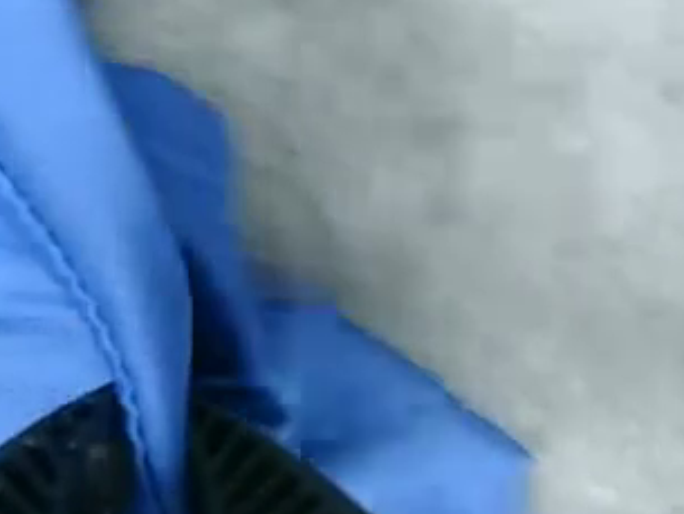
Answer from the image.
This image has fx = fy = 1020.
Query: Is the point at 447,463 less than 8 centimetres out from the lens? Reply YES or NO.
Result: NO.
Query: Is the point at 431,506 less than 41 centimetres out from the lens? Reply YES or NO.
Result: YES.
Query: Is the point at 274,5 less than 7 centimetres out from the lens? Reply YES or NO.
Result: NO.
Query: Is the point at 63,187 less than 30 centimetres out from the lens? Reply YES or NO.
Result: YES.
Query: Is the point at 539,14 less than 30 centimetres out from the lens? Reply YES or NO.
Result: YES.
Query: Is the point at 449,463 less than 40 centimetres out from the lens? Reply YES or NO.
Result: YES.
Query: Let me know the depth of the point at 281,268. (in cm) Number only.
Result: 16.9
